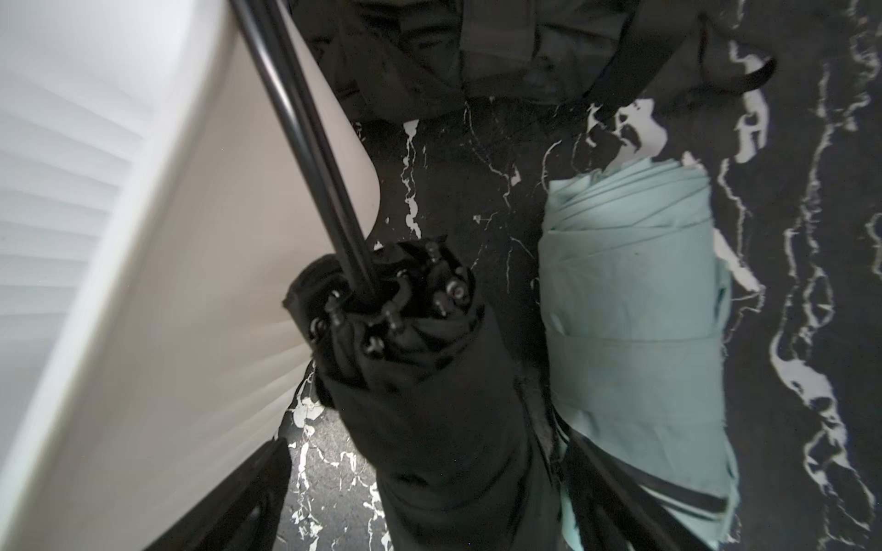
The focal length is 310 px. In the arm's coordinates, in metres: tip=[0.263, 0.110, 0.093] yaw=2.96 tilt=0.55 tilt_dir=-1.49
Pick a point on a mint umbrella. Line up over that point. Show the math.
Mint umbrella: at (635, 334)
Going straight down, the gripper lands at: (452, 385)
Offset right in the image ≈ 0.073 m
Offset up in the image ≈ 0.033 m
Image right, in the arm's axes = (cos(yaw), sin(yaw)) = (cos(2.96), sin(2.96)) = (-0.984, 0.181)
Image up, in the arm's axes = (-sin(yaw), cos(yaw)) = (-0.181, -0.984)
Move = offset right × image right + offset up × image up = 0.073 × (-0.984, 0.181) + 0.033 × (-0.181, -0.984) = (-0.078, -0.019) m
Goal = tip + move = (0.263, 0.110) + (-0.078, -0.019) = (0.185, 0.091) m
Length of the move = √((-0.078)² + (-0.019)²) = 0.080 m
Lined up before the move (within 0.02 m)? 0.080 ≥ 0.02, so no
